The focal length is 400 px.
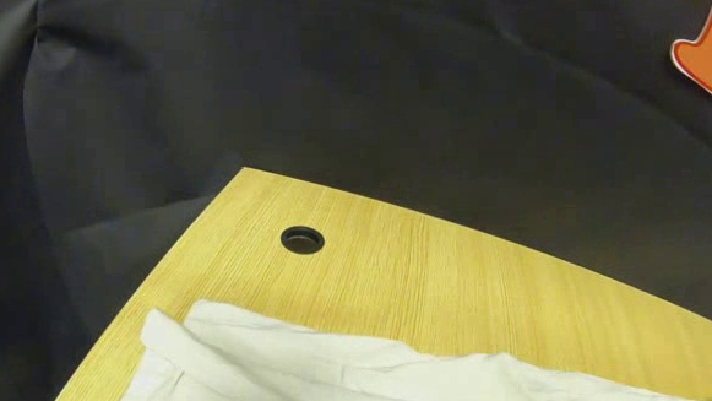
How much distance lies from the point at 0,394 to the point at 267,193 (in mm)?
537

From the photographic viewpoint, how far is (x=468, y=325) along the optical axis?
32.4cm

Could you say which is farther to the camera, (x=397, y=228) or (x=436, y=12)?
(x=397, y=228)

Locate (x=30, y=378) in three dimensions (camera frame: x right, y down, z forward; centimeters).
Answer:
(-50.3, 28.4, 38.8)

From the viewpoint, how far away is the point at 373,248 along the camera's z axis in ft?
1.267

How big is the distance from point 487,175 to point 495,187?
1.8 centimetres

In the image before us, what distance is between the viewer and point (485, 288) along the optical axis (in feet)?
1.228

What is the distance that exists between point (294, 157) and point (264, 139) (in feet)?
0.132

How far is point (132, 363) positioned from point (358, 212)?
0.289 metres

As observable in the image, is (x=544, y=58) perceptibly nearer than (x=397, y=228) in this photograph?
Yes

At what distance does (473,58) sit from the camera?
312mm

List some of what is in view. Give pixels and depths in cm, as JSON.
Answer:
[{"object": "wooden table", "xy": [449, 288], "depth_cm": 36.1}]

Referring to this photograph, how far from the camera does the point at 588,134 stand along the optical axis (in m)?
0.336

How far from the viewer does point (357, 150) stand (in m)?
0.406

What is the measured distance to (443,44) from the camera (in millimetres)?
309

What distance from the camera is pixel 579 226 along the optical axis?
41.4 cm

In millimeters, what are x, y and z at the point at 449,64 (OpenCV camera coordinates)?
(83, -138, 321)
